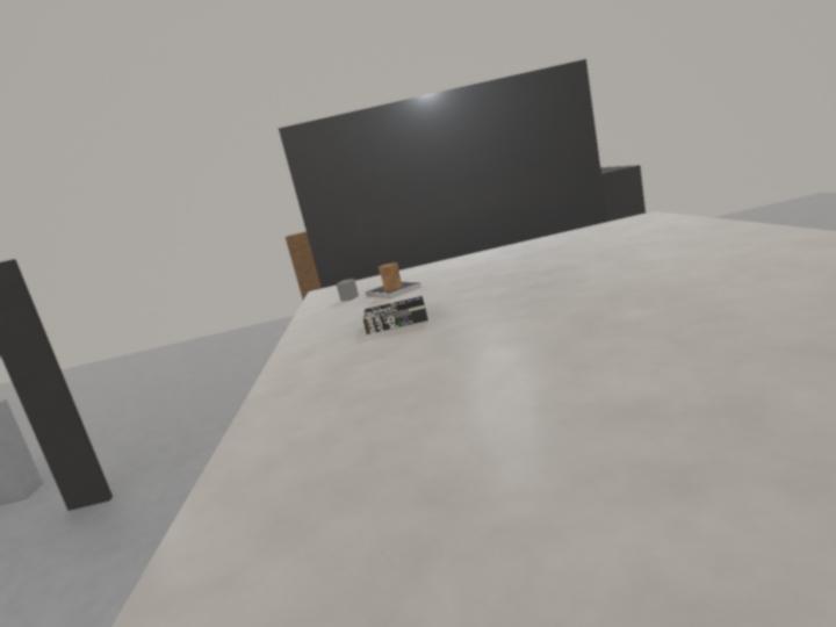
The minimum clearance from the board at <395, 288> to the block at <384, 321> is 13.2 centimetres.
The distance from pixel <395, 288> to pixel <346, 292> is 9.7 centimetres.
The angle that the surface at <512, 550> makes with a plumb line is 90°.
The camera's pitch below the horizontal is 14°.
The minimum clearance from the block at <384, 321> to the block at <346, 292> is 19.9 centimetres.
